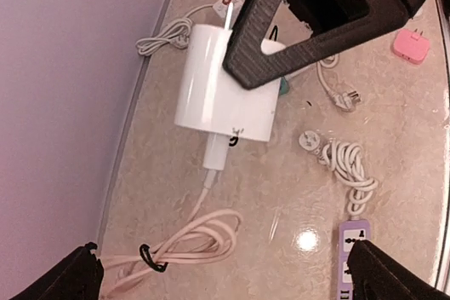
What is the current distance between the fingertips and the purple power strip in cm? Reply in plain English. From the fingertips, the distance to the purple power strip comes to 39 centimeters.
